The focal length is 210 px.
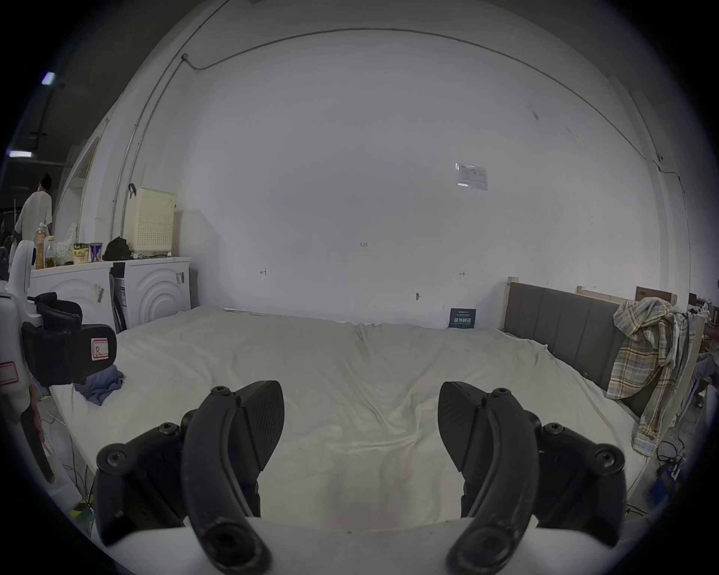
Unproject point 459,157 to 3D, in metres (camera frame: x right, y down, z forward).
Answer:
(0.646, -0.846, 1.113)

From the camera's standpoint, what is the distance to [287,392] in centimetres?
50.1

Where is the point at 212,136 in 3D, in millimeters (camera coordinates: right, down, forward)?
(-1237, -1277, 1207)

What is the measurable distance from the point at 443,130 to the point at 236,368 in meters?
1.70

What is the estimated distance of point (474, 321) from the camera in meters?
1.22

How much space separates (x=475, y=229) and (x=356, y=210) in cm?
74.7

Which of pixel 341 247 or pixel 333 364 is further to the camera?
pixel 341 247

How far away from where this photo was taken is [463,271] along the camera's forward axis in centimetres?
120.0

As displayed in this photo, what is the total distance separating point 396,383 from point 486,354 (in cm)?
45.8

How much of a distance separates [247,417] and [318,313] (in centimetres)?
124.5

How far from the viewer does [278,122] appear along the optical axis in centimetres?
117.1

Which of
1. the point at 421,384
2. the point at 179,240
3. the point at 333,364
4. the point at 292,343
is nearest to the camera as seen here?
the point at 421,384

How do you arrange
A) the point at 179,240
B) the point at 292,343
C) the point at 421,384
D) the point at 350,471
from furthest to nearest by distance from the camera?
the point at 179,240 → the point at 292,343 → the point at 421,384 → the point at 350,471

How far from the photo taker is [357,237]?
4.028 ft

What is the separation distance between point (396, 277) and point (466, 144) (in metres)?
1.03

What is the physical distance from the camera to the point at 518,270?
116.2 cm

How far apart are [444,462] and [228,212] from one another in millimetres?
1711

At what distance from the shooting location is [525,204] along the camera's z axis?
1105 mm

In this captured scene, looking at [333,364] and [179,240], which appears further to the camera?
[179,240]

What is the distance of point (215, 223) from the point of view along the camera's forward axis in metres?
1.29

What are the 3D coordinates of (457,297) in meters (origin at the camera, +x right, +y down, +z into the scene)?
(0.601, 0.057, 1.219)

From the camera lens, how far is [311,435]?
367mm

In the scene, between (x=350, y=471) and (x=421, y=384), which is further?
(x=421, y=384)
